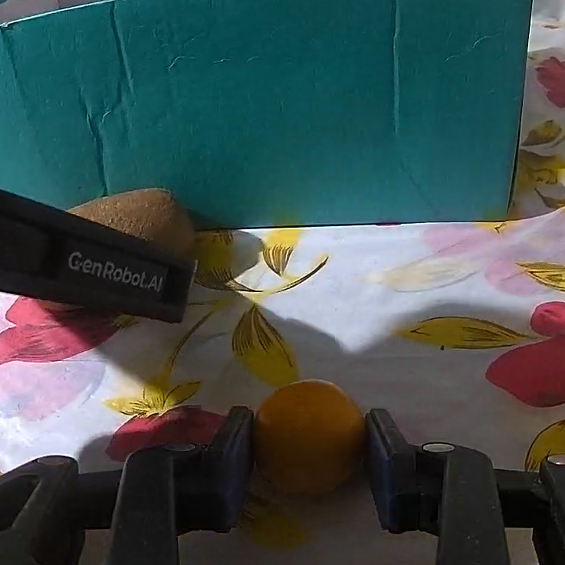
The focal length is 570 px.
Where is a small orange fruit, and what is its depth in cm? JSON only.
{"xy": [310, 436], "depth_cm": 12.2}
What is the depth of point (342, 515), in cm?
14.6
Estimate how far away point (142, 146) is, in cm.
22.1
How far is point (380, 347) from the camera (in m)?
0.192
